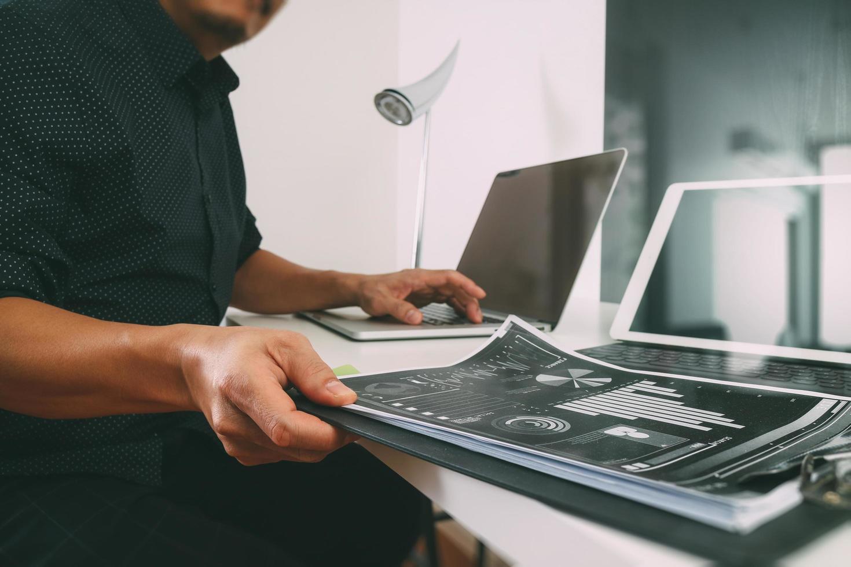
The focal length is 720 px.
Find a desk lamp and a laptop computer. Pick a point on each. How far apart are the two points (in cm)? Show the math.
Desk lamp: at (406, 115), depth ≈ 92.9 cm
Laptop computer: at (514, 251), depth ≈ 82.4 cm
Offset across the image ≈ 22.0 cm
Depth offset = 92.9 - 82.4 = 10.5 cm
Total distance = √(offset across the image² + depth offset²) = √(22.0² + 10.5²) = 24.4 cm
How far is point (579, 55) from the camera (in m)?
0.955
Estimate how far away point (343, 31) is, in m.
1.161
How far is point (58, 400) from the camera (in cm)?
48.2
